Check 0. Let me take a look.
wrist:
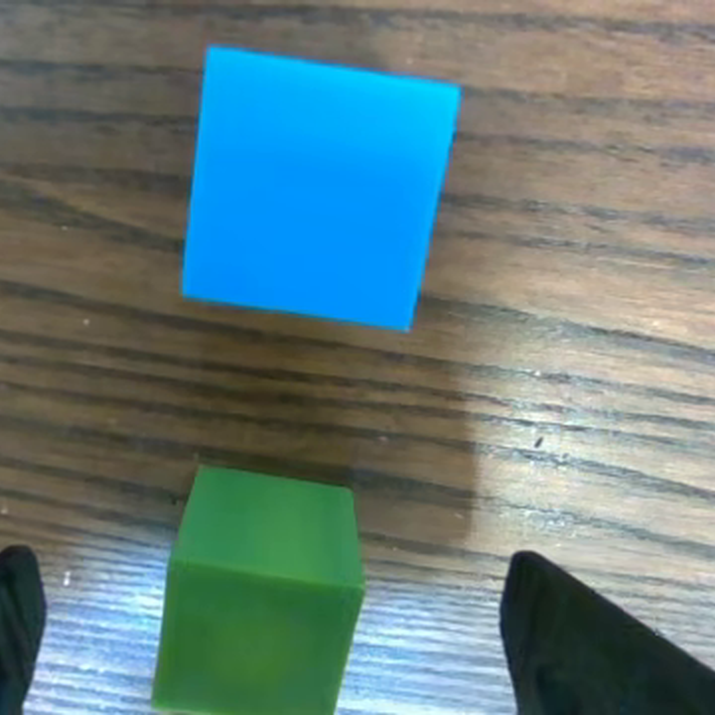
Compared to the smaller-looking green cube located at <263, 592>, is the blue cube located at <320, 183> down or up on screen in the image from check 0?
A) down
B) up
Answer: B
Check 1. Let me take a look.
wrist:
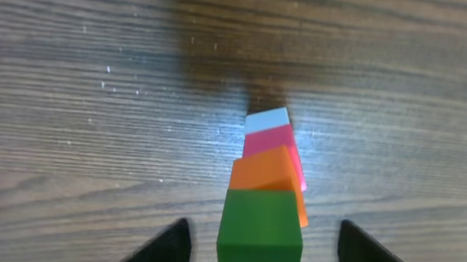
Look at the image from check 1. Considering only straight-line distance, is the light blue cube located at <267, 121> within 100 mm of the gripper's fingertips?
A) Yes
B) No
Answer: A
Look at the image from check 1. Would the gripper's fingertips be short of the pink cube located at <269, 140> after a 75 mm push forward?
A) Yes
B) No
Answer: B
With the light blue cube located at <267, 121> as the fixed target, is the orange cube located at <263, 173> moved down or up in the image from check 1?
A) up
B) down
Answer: A
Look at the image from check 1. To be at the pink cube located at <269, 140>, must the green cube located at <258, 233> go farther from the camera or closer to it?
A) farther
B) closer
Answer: A
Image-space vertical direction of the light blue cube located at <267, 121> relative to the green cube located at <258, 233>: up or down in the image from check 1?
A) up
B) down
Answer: A
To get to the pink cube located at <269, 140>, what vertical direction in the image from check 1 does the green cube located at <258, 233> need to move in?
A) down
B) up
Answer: B
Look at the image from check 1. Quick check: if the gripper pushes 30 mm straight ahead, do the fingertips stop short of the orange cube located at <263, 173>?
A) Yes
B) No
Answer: B
